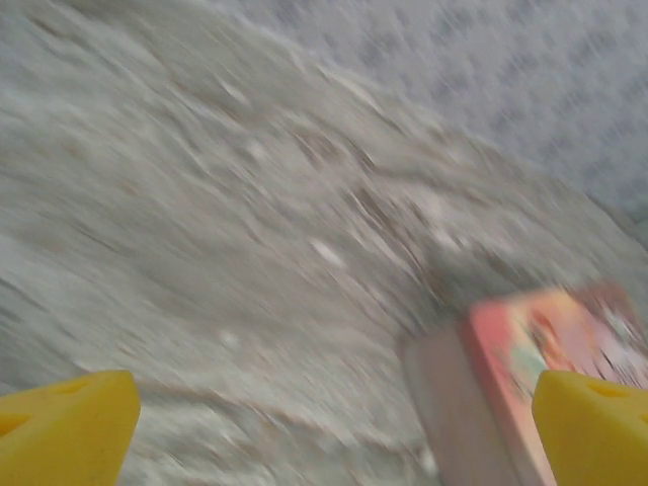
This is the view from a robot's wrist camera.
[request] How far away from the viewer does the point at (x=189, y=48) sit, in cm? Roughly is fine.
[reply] 37
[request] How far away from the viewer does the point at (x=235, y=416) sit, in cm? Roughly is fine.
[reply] 24
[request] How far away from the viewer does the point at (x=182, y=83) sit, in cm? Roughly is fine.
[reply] 35
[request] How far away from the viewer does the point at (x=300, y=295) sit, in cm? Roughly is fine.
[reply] 31
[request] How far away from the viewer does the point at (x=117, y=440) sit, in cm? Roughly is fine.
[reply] 9
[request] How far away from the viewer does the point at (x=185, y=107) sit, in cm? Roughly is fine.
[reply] 34
